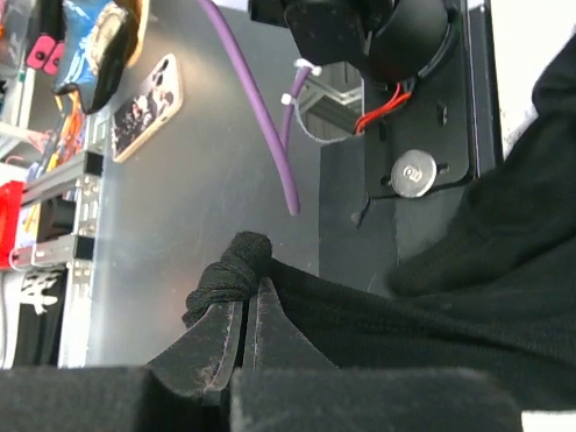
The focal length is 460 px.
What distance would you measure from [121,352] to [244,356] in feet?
1.555

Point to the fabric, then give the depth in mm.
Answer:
(499, 283), 230 mm

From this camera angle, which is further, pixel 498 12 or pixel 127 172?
pixel 127 172

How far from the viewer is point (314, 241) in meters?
0.336

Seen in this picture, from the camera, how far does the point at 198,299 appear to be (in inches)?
4.62

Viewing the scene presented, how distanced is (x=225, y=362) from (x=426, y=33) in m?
0.240

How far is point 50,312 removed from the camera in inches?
32.83

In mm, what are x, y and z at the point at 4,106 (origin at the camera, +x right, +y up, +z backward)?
(-1150, 443, -1798)

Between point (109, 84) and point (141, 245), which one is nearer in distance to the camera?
point (141, 245)

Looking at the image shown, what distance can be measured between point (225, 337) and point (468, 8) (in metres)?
0.271

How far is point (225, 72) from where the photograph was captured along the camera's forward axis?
17.78 inches

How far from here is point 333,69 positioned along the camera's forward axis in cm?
35.4

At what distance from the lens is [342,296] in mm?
150

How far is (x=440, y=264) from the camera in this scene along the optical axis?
0.853 ft

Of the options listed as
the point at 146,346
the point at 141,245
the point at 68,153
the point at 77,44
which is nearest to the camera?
the point at 146,346

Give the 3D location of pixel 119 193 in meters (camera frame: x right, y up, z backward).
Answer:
(-0.214, 0.028, -0.571)

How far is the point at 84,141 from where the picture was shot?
0.684 m

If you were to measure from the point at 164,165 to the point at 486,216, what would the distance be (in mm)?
359
